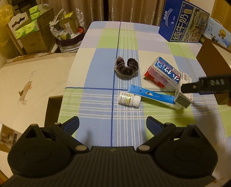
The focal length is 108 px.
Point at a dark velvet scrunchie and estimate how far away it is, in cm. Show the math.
Position in the image: (126, 68)
Opposite edges: (114, 65), (138, 69)
Span in pixels = √((138 - 114)² + (69 - 65)²) = 24 px
Real span ≈ 6.1 cm
Distance from the camera = focal length × real span / span in pixels = 108 × 6.1 / 24 = 27.4 cm
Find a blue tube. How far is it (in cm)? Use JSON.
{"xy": [151, 95], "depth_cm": 23.2}
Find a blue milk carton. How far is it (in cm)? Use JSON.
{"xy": [183, 23], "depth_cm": 32.4}
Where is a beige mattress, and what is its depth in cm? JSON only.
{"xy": [32, 80], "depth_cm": 62.8}
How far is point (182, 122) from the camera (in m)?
0.215
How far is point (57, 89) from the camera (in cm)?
58.8
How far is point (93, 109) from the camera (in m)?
0.234
